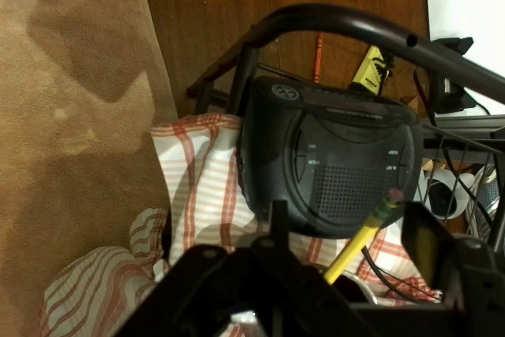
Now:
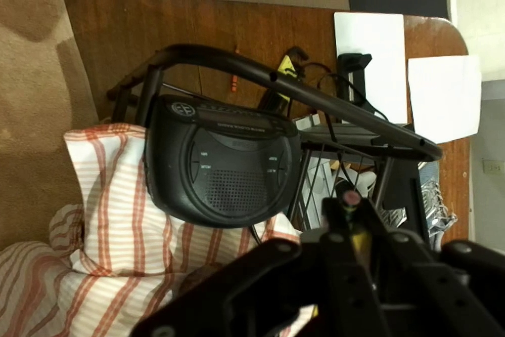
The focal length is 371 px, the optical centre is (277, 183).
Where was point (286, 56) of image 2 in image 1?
[373, 45]
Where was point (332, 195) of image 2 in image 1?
[425, 200]
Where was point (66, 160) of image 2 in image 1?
[148, 160]
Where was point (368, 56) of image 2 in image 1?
[468, 40]
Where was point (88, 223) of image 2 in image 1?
[174, 230]
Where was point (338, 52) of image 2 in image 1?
[432, 38]
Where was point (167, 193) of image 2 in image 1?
[266, 195]
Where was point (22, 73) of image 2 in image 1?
[106, 72]
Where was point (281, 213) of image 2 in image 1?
[397, 221]
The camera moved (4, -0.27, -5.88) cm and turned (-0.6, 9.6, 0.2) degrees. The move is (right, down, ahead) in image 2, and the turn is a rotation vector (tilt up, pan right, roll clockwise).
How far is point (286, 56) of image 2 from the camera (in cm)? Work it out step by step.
Match in image 1: (373, 45)
Lens distortion: small
Without the rotation = (373, 45) rotated by (0.6, -9.6, -0.2) degrees = (309, 44)
Shift in x = 309 − 286 = 23 px
Pixels from centre = 309 − 277 = 32 px
Depth = (focal length × move right − pixels from centre × move ahead) / shift = (371 × 4 − 32 × (-5.88)) / 23 = (1484 − (-188.16)) / 23 = 1672.16 / 23 = 72.7 cm
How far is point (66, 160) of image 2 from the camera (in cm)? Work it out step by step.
Match in image 1: (148, 160)
Lens distortion: small
Without the rotation = (148, 160) rotated by (0.6, -9.6, -0.2) degrees = (73, 155)
Shift in x = 73 − 66 = 7 px, too small to triangulate
Depth by eye ≈ 56.1 cm
